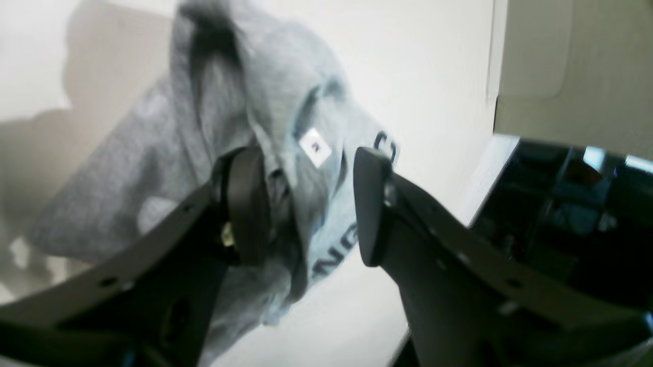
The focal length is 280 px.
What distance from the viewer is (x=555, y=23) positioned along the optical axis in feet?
1.551

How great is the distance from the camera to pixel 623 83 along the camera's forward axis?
0.448 m

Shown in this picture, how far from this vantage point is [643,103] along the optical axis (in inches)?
17.29

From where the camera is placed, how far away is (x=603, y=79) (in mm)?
461

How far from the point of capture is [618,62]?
1.459ft

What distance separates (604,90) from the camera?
0.465m

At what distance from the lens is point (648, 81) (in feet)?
1.405

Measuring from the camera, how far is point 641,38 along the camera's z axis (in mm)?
420
